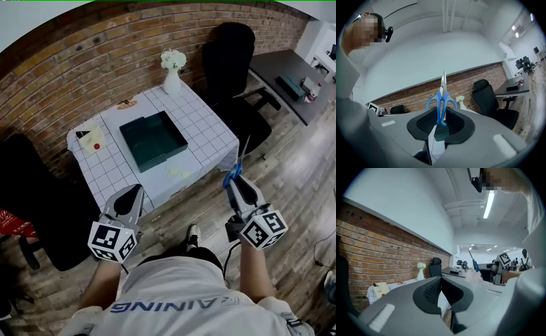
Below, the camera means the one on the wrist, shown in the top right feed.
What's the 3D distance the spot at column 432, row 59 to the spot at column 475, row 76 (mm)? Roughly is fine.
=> Roughly 932 mm
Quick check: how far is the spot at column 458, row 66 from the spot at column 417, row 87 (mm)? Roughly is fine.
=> Roughly 835 mm
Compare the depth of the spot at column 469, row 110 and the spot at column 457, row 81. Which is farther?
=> The spot at column 457, row 81
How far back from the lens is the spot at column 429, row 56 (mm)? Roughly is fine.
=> Roughly 871 mm
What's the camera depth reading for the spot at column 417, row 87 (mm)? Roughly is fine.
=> Roughly 872 mm
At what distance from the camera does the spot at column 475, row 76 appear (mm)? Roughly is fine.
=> Roughly 928 mm
